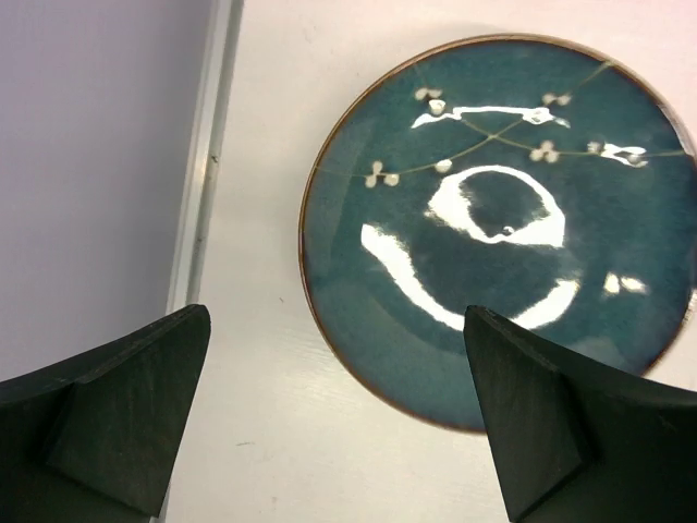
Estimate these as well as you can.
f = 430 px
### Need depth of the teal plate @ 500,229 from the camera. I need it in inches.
~9.9 inches

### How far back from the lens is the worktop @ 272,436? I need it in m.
~0.305 meters

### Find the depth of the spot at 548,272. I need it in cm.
~24.9 centimeters

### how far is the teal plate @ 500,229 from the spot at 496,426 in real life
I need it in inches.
~6.1 inches

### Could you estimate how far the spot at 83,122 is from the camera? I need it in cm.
~28.1 centimeters

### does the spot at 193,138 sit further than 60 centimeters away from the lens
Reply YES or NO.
NO

